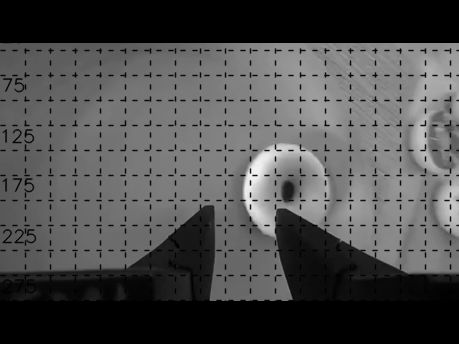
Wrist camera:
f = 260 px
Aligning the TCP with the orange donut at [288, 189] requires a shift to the right.
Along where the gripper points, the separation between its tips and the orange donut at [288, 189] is 4.2 centimetres.
